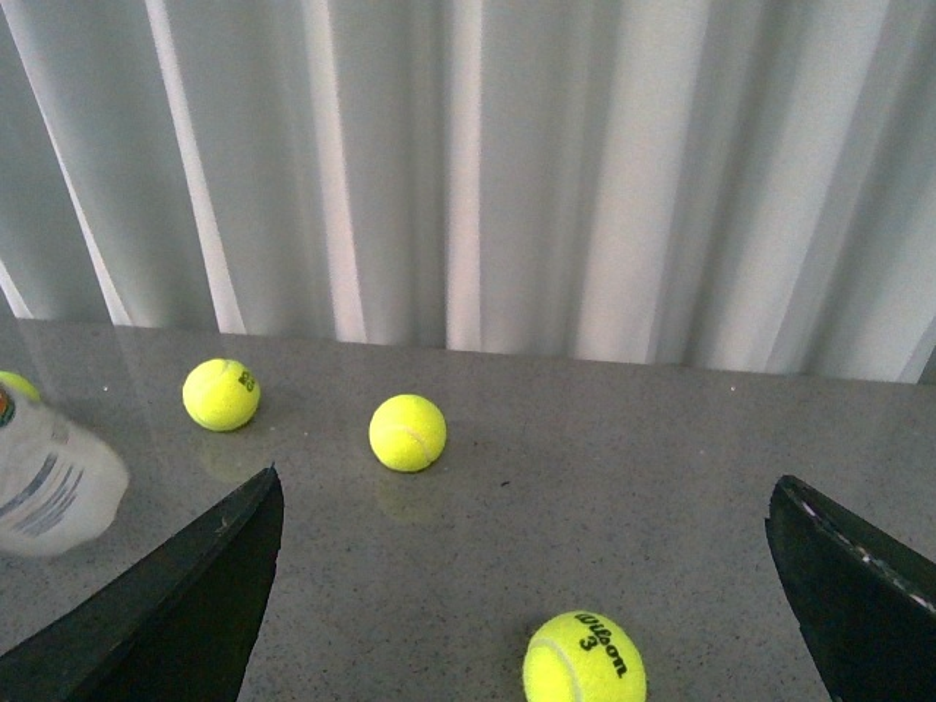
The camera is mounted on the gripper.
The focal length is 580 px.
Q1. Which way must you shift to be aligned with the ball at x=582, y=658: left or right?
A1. right

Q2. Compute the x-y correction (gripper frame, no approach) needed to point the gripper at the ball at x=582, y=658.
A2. right: 51 mm, down: 215 mm

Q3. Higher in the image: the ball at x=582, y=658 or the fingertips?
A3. the fingertips

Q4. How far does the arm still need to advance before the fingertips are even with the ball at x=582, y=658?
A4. 106 mm

